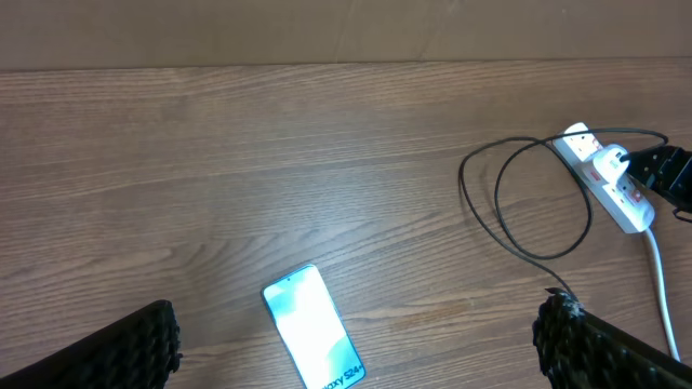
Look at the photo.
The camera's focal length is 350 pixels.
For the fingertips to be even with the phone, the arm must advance 267 millimeters.
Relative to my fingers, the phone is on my left.
